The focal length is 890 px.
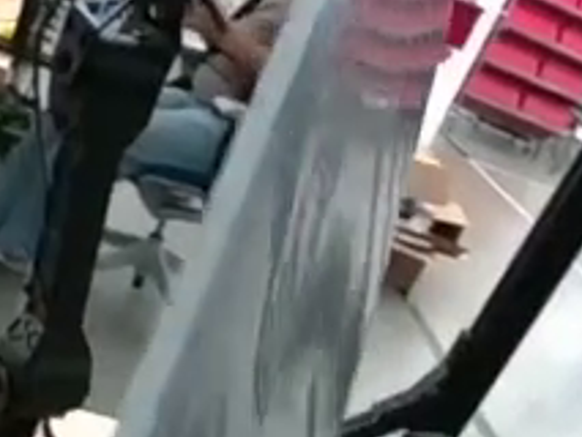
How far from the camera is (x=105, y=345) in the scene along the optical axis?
2.445 metres

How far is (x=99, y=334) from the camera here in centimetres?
248.3

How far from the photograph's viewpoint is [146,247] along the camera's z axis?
2.870 metres

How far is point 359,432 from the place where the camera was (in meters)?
0.764

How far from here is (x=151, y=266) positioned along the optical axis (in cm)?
284.1

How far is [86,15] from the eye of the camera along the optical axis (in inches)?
25.79

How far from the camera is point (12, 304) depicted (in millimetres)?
2488

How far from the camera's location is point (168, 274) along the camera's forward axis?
2.849 meters

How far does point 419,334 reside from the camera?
3.510 meters
